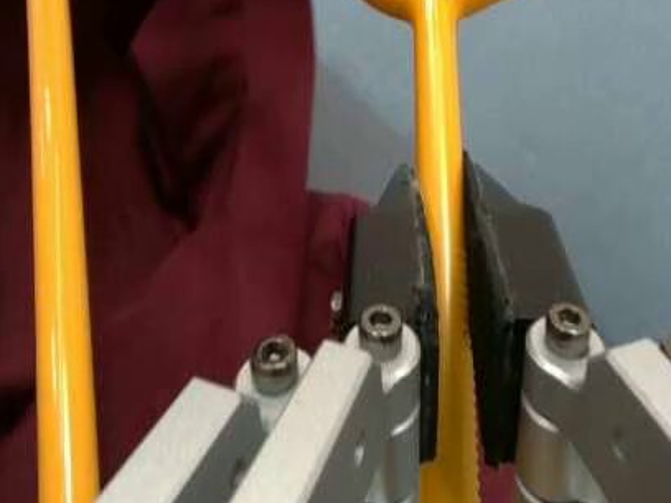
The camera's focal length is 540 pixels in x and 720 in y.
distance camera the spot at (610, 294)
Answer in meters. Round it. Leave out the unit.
0.53

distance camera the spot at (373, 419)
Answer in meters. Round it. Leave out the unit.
0.08

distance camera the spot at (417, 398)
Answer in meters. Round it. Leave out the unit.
0.09

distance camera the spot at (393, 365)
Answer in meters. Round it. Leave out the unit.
0.08

